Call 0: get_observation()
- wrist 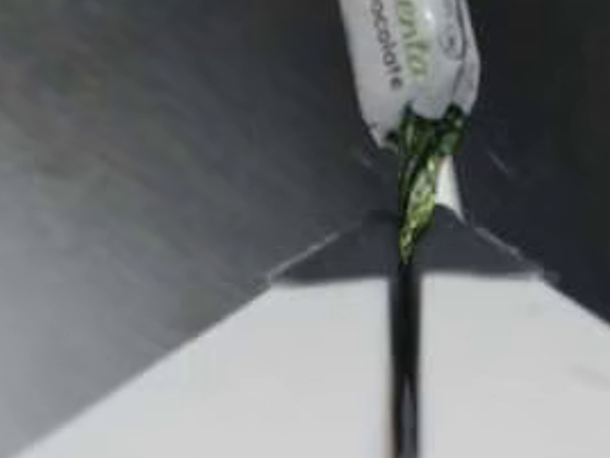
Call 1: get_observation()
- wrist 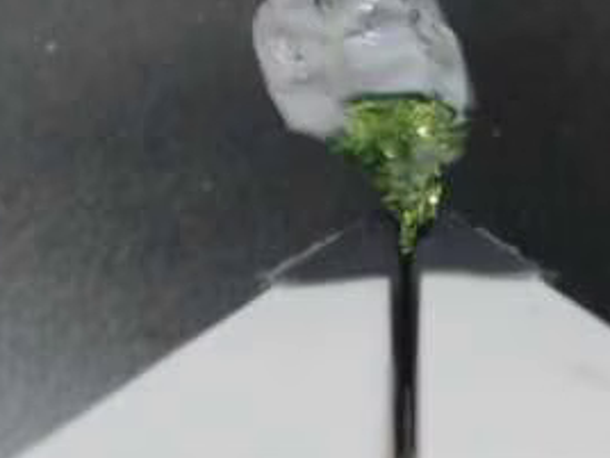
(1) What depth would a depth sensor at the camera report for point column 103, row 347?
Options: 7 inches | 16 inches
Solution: 16 inches
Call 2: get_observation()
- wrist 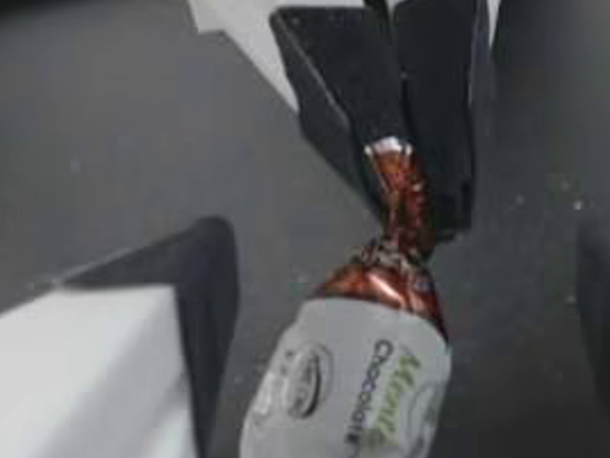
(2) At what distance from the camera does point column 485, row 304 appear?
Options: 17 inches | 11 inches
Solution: 17 inches
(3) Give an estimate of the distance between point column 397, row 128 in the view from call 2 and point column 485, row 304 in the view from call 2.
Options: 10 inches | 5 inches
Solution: 10 inches
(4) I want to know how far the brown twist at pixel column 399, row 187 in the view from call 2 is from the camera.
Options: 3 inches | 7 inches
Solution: 7 inches
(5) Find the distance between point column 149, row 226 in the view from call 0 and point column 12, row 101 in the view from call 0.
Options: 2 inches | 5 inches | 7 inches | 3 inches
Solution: 2 inches
